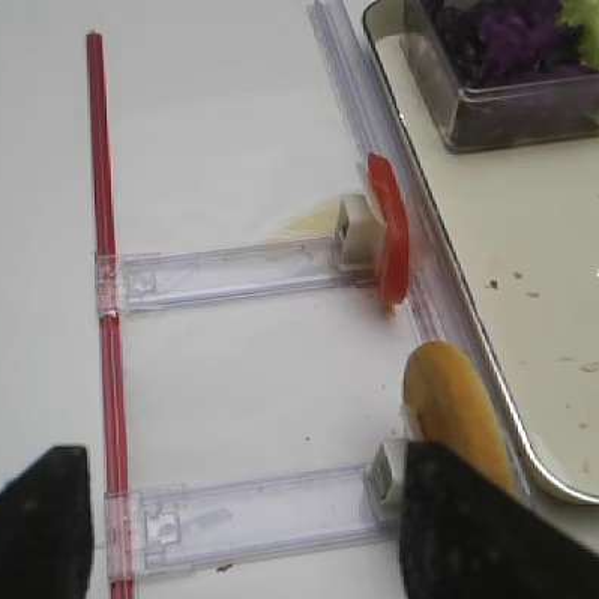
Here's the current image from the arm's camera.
lateral correction for the tomato slice at pixel (x=389, y=246) - right
jaw tips to the tomato slice at pixel (x=389, y=246) forward along the gripper's pointing direction - 0.244 meters
